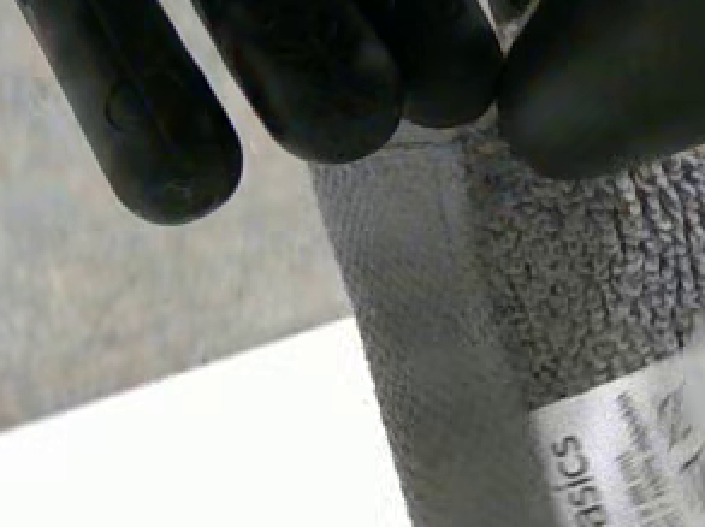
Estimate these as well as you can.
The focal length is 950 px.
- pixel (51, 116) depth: 509 millimetres
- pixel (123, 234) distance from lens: 531 millimetres
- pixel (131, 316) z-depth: 540 millimetres
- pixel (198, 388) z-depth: 524 millimetres
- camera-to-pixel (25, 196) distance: 510 millimetres
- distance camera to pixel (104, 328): 535 millimetres
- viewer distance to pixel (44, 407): 529 millimetres
